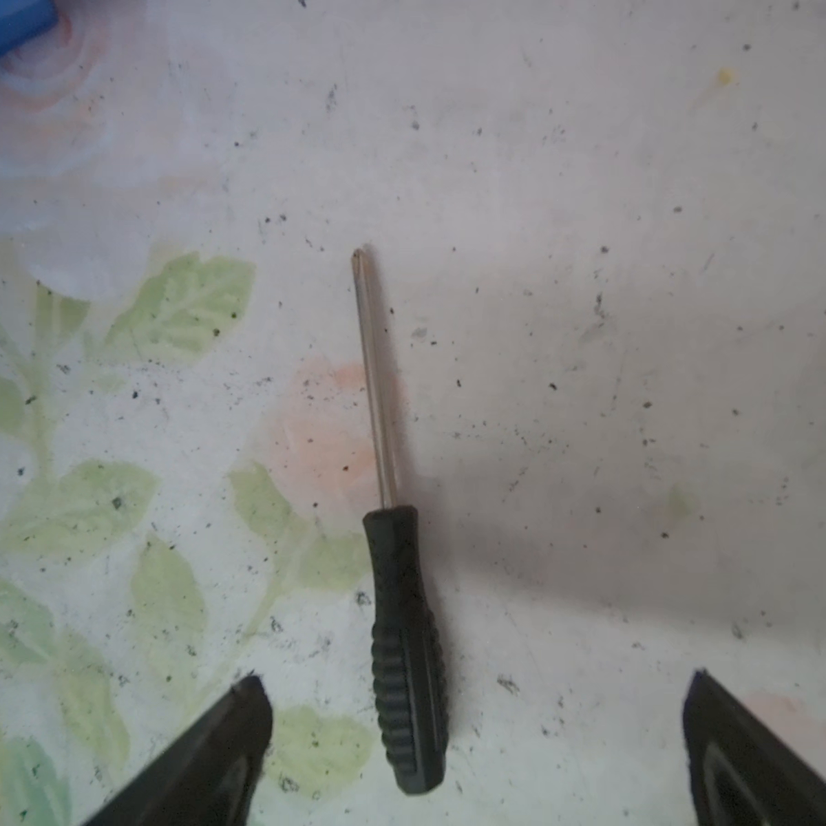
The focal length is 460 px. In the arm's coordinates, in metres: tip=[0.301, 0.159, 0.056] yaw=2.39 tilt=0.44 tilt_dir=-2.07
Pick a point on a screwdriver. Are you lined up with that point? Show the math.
Screwdriver: pixel (405, 644)
Spot straight below the gripper: (488, 602)
Gap right in the picture ≈ -0.021 m
Gap up in the picture ≈ -0.006 m
Picture right, in the arm's axes = (cos(yaw), sin(yaw)) = (cos(2.39), sin(2.39)) = (-0.731, 0.683)
Picture up, in the arm's axes = (-sin(yaw), cos(yaw)) = (-0.683, -0.731)
Move = gap right × picture right + gap up × picture up = -0.021 × (-0.731, 0.683) + (-0.006) × (-0.683, -0.731) = (0.019, -0.010) m
New position = tip + move = (0.301, 0.159) + (0.019, -0.010) = (0.320, 0.149) m
Distance to move = √(0.019² + (-0.010)²) = 0.021 m
Lined up (within 0.02 m)? 0.021 ≥ 0.02, so no
